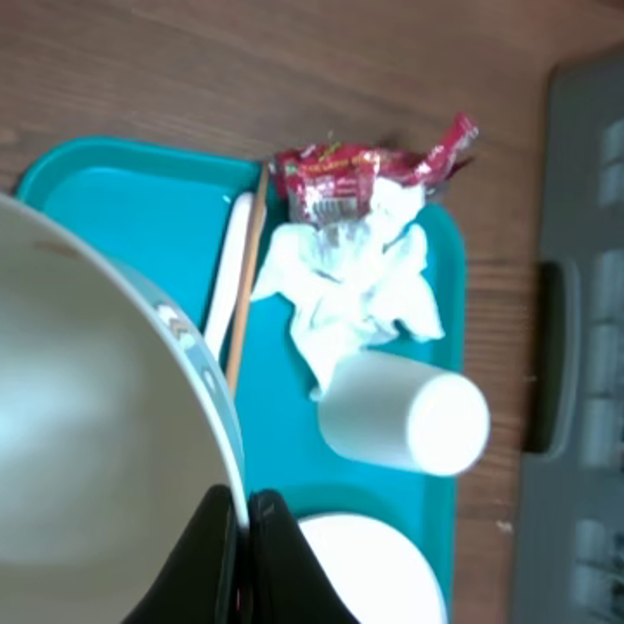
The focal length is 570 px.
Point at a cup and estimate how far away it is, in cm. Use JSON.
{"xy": [403, 408], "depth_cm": 30.8}
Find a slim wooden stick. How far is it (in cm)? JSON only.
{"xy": [255, 224], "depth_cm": 34.6}
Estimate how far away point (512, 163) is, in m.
0.446
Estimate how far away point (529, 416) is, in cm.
44.8
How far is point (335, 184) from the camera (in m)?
0.321
